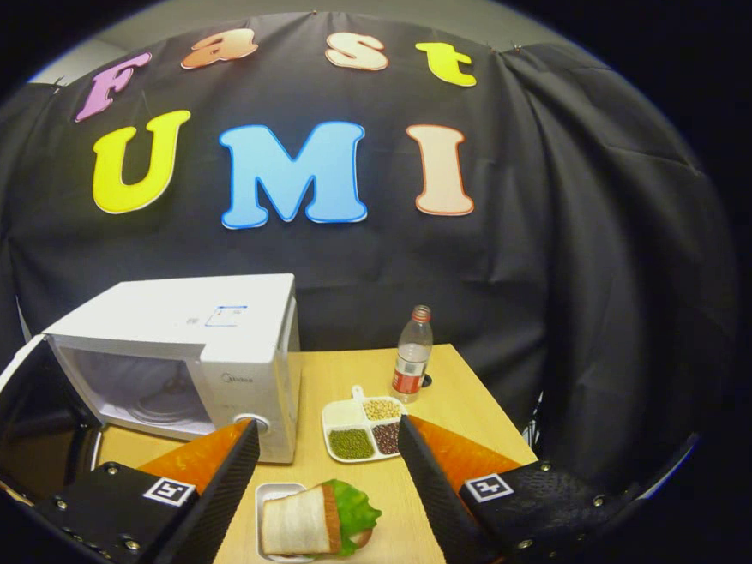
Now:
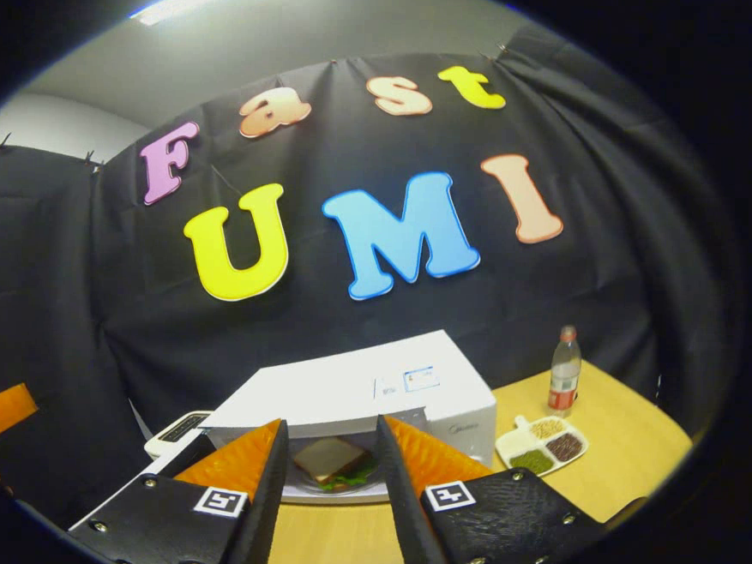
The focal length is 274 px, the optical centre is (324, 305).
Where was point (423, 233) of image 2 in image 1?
[312, 176]
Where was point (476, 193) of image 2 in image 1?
[388, 152]
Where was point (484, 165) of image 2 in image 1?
[411, 130]
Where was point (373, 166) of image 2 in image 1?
[289, 108]
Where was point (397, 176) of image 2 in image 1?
[309, 120]
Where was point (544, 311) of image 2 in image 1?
[423, 285]
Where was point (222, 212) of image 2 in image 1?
[130, 131]
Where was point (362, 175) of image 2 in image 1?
[274, 113]
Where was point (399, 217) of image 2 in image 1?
[293, 156]
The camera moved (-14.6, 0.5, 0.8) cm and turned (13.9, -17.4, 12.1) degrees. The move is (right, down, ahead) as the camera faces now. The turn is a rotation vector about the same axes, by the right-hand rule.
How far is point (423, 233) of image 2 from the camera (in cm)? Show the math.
In image 1: (312, 176)
Lens distortion: too large to triangulate
Depth by eye ≈ 61.8 cm
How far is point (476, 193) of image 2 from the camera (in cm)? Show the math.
In image 1: (388, 152)
Lens distortion: too large to triangulate
Depth by eye ≈ 57.7 cm
